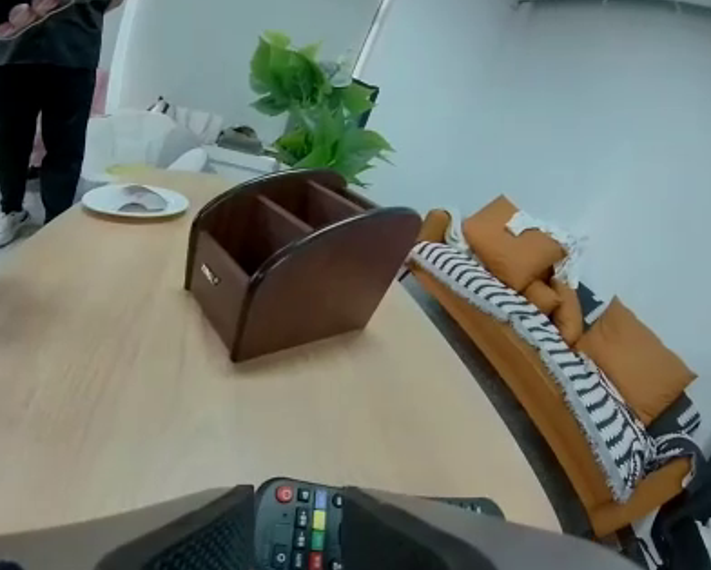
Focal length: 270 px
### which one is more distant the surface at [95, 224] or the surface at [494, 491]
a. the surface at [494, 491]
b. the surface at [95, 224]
b

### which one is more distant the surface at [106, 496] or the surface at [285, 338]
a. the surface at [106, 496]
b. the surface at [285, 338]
b

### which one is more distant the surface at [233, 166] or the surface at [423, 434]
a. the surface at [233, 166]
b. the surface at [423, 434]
a

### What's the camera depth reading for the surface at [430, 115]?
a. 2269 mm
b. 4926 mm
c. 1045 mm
a

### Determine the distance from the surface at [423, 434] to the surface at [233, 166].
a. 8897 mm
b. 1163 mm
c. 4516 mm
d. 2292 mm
d

